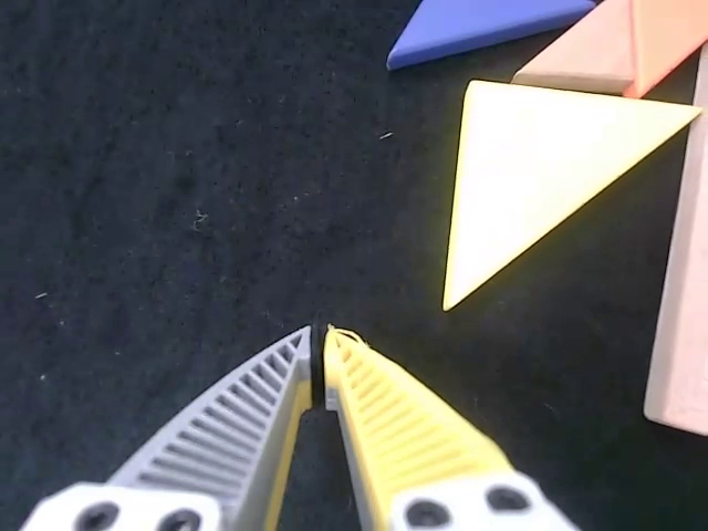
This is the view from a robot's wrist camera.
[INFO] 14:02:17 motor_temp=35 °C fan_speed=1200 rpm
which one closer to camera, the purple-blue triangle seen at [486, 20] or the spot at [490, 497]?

the spot at [490, 497]

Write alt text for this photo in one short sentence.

A gripper with gray and yellow fingers points toward colorful flat pieces on a black surface.

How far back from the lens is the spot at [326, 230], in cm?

14.6 centimeters

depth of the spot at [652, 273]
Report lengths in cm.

14.2 centimeters

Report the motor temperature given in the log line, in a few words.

35 °C

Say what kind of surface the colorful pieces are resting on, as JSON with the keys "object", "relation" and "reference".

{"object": "colorful pieces", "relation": "on", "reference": "black surface"}

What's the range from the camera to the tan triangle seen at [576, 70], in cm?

14.7 centimeters

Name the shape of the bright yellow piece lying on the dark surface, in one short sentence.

The yellow piece is a triangle.

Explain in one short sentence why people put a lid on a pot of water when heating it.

A lid traps heat, so the water boils faster.

